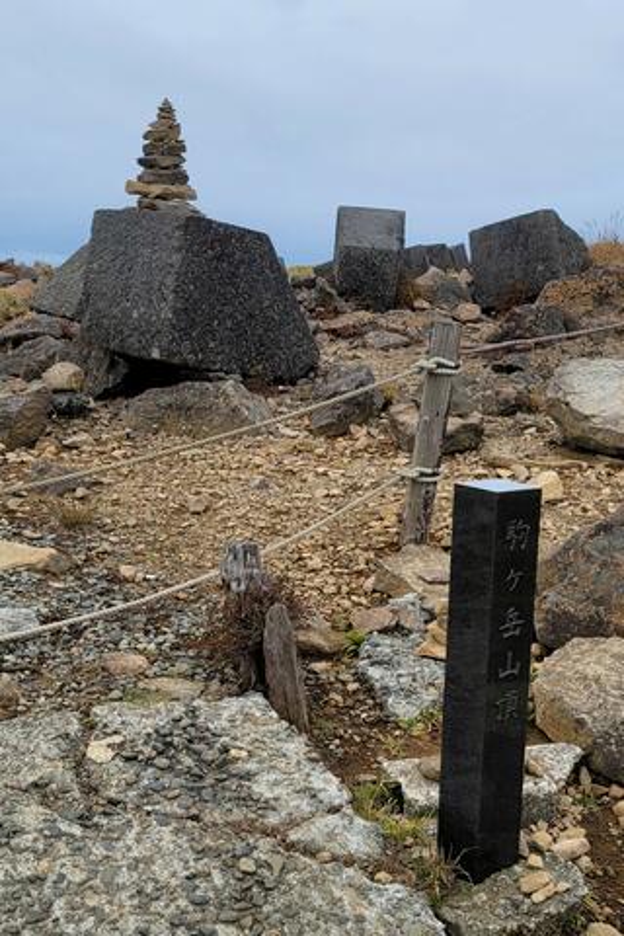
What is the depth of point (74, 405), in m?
8.461
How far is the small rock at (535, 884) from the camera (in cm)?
303.1
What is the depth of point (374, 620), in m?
4.840
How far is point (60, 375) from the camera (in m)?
8.930
